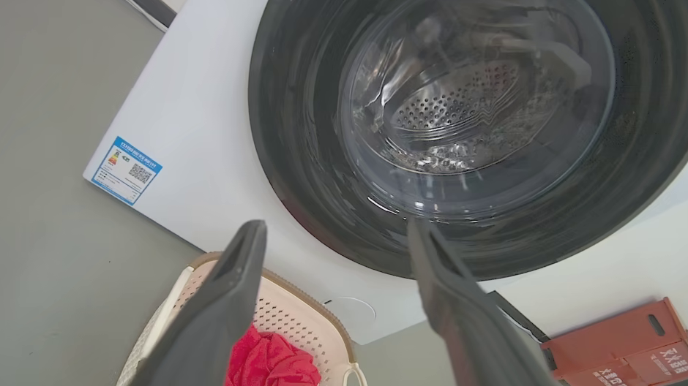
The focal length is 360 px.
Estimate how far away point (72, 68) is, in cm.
67.7
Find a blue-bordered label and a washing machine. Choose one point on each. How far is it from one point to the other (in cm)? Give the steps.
Blue-bordered label: at (126, 171), depth ≈ 53.2 cm
Washing machine: at (487, 80), depth ≈ 44.3 cm
Gap in the image plane ≈ 51.3 cm
Depth gap = 53.2 − 44.3 = 8.9 cm
Distance = √(gap in the image plane² + depth gap²) = √(51.3² + 8.9²) = 52.1 cm
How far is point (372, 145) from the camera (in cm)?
49.7
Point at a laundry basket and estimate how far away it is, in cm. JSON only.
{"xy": [293, 316], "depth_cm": 58.5}
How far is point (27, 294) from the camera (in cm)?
43.4
